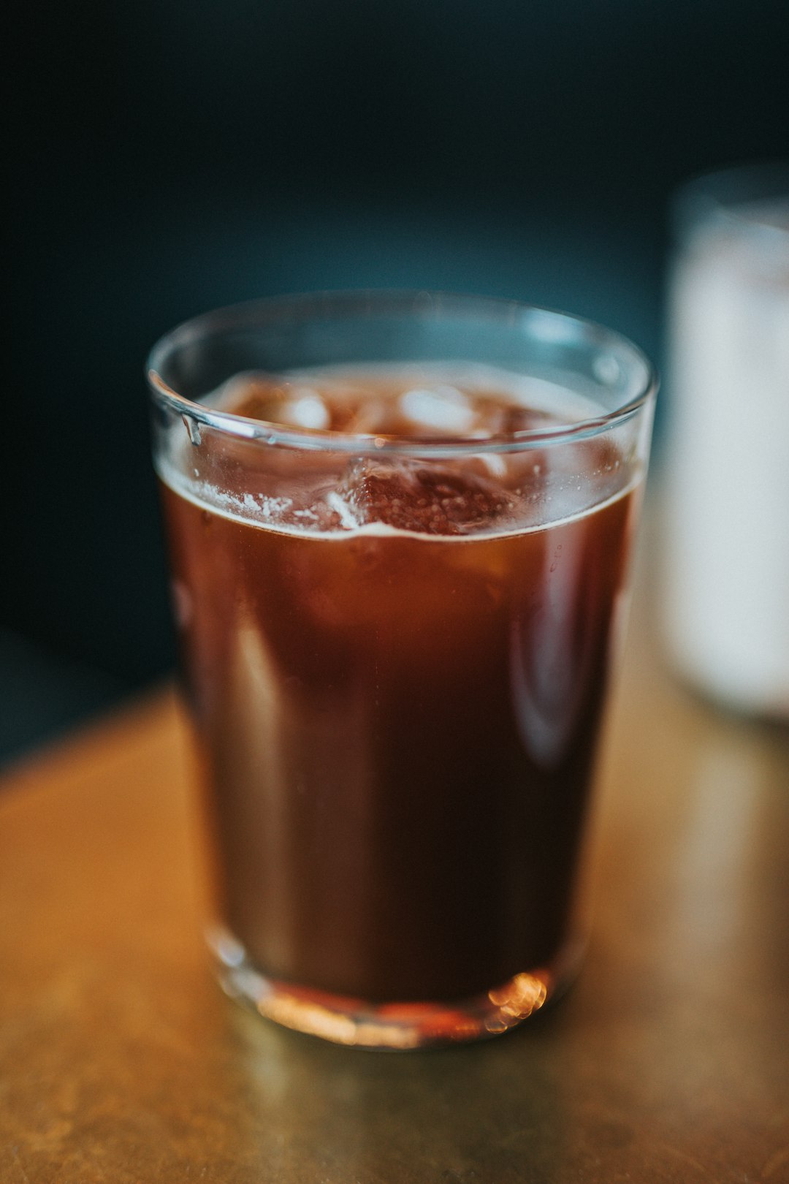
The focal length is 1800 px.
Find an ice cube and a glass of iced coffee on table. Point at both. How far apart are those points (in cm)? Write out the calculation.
Ice cube: pixel (424, 498), depth ≈ 27.2 cm
Glass of iced coffee on table: pixel (397, 642), depth ≈ 27.8 cm
Gap across the image ≈ 2.2 cm
Depth gap = 27.8 - 27.2 = 0.6 cm
Distance = √(gap across the image² + depth gap²) = √(2.2² + 0.6²) = 2.3 cm
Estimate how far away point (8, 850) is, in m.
0.358
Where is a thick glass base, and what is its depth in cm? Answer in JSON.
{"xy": [393, 1015], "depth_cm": 30.7}
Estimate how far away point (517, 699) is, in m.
0.288
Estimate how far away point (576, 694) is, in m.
0.298
